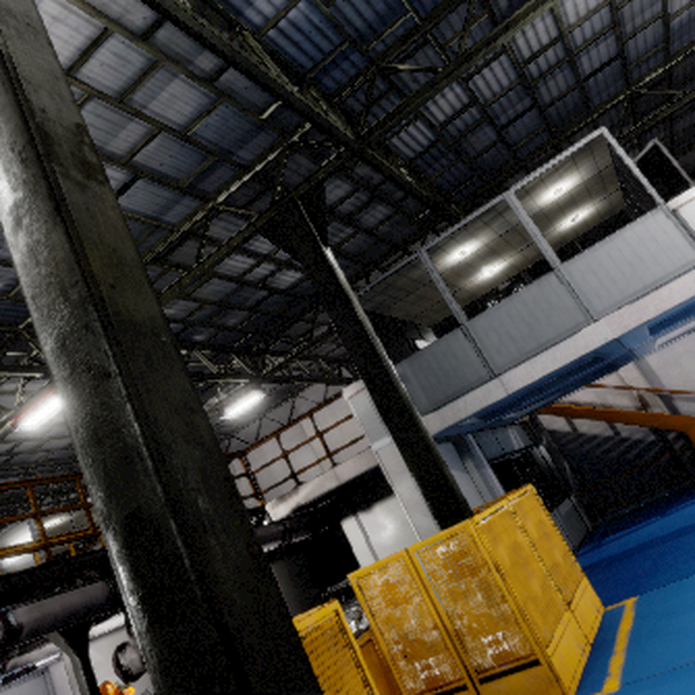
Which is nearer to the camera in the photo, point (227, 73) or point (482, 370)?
point (227, 73)

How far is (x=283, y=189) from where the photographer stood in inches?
512

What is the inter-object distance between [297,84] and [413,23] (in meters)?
2.13

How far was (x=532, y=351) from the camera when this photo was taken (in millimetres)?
13008

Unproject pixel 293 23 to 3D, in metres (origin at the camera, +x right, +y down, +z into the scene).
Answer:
(-0.81, -4.64, 9.20)

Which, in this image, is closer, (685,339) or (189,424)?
(189,424)

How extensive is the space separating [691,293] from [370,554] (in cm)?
1004

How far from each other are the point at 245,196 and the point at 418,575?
7473mm

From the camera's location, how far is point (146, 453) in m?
2.52

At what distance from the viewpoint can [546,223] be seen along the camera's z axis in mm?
16130

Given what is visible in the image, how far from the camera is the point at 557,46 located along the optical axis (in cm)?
1332

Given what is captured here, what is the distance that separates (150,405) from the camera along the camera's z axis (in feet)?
8.52

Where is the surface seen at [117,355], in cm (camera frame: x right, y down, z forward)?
(-95, 3, 262)

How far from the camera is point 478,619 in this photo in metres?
8.95

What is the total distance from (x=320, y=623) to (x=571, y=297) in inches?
365

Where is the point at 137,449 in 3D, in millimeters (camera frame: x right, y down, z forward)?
(-831, 394, 2533)

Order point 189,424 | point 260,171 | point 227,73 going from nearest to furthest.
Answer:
point 189,424 < point 227,73 < point 260,171

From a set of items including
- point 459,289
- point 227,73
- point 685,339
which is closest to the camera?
point 227,73

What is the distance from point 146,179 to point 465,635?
27.2ft

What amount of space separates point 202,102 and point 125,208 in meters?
2.55

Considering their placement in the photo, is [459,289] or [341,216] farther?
[459,289]

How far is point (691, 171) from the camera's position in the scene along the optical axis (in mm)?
22907

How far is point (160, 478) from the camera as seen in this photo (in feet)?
8.16
